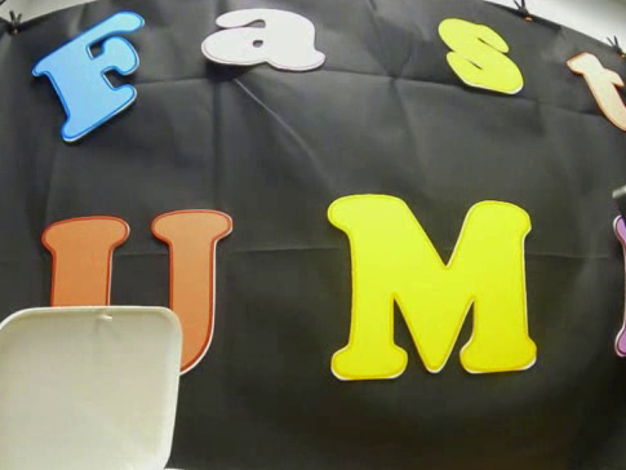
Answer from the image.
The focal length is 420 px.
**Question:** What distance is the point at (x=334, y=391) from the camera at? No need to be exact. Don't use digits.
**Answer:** five hundred twenty-nine millimetres

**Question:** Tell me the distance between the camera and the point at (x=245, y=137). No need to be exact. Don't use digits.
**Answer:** six hundred forty-eight millimetres

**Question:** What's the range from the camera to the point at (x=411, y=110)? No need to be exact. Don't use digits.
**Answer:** six hundred seventy-two millimetres

